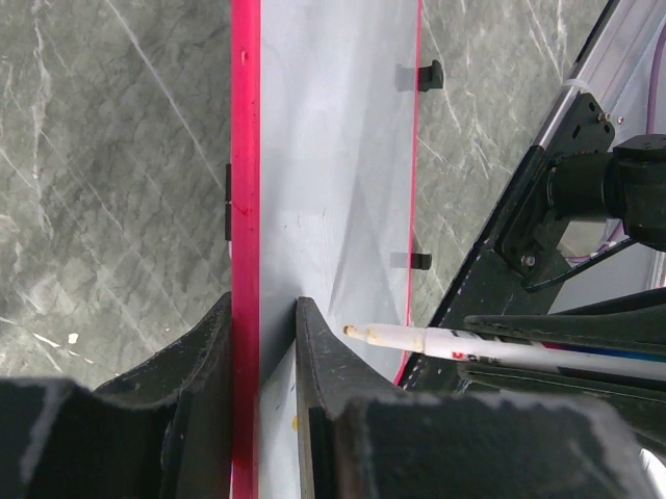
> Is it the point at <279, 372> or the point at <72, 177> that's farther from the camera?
point at <72, 177>
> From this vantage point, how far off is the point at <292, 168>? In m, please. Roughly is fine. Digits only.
0.14
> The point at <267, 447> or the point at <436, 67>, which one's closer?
point at <267, 447>
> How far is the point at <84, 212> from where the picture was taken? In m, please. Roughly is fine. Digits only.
0.27
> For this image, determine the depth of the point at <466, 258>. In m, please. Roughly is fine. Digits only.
0.44
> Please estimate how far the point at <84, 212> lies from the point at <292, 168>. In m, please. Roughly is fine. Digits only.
0.20
